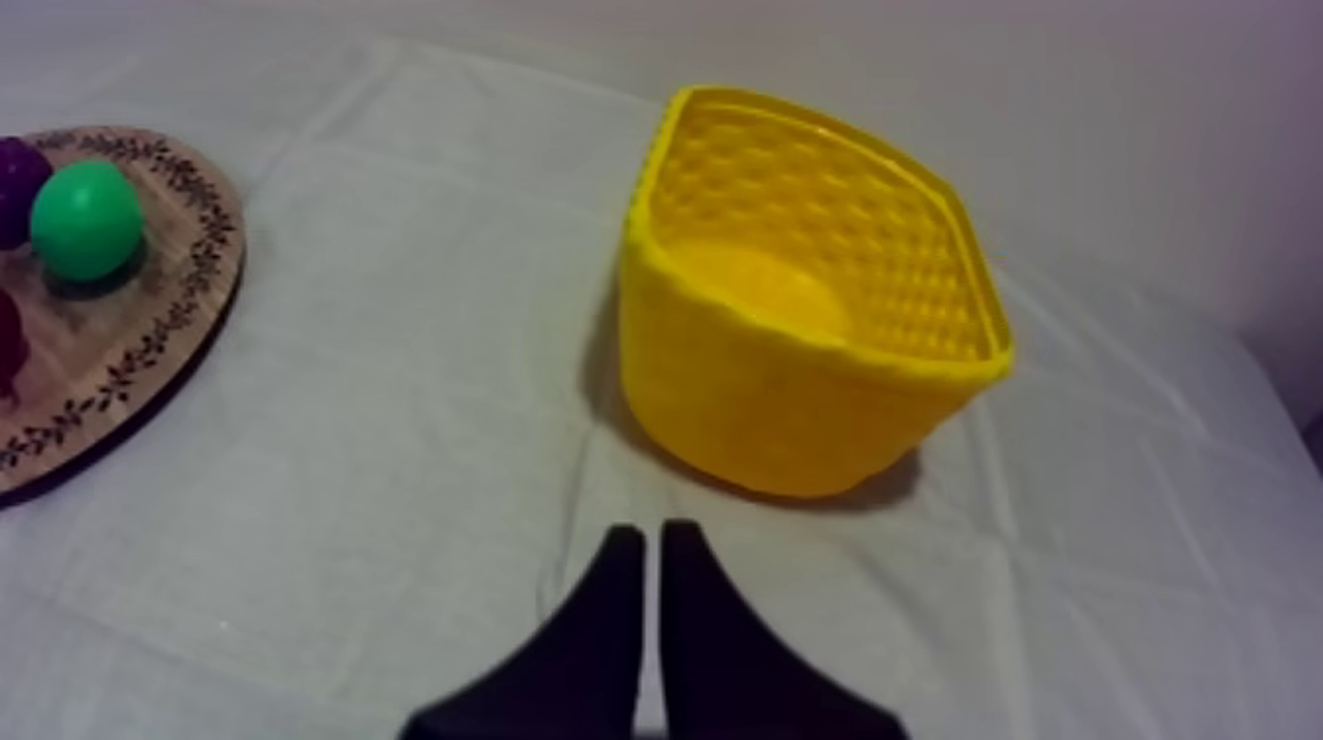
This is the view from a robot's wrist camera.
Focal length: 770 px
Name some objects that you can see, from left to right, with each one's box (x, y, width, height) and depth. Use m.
- round wooden plate: [0, 128, 246, 378]; 0.281 m
- green ball: [30, 159, 114, 122]; 0.280 m
- yellow plastic basket: [620, 89, 394, 409]; 0.470 m

